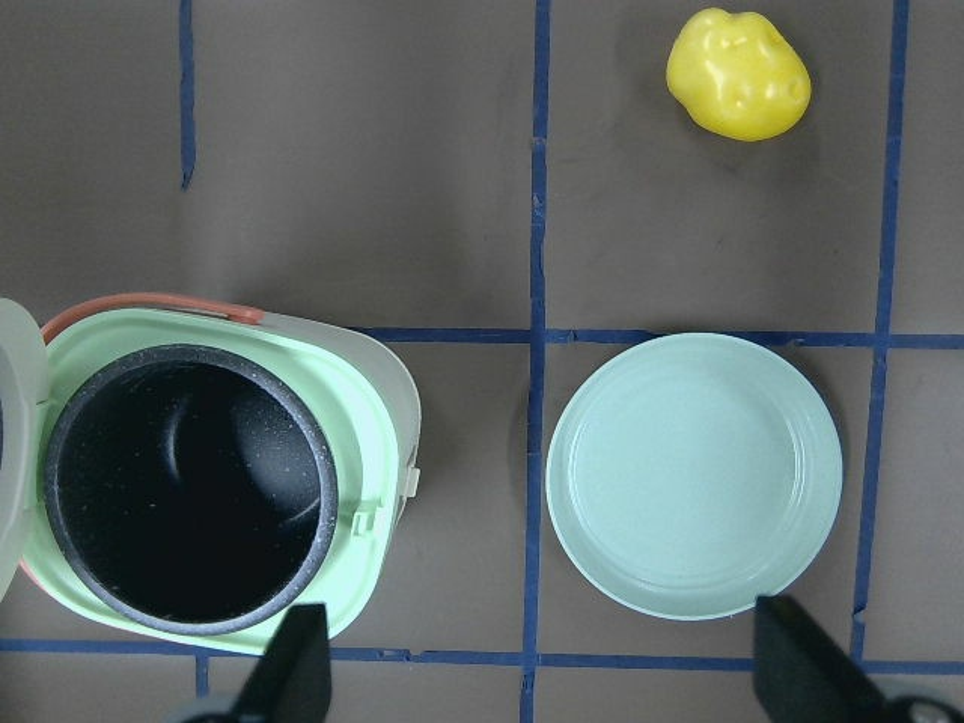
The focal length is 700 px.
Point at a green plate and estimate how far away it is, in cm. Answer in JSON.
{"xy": [695, 475], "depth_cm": 48.8}
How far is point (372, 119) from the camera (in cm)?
47.8
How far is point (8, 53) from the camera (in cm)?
48.0
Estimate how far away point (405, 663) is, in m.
0.519
